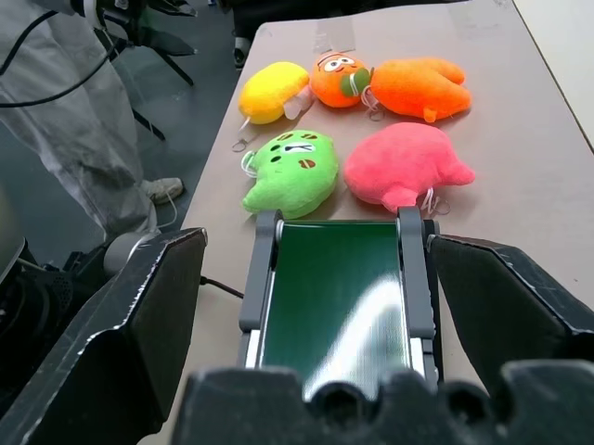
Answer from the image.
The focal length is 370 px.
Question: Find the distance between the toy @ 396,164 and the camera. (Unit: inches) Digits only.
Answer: 12

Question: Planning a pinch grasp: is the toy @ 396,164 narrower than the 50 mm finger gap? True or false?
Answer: False.

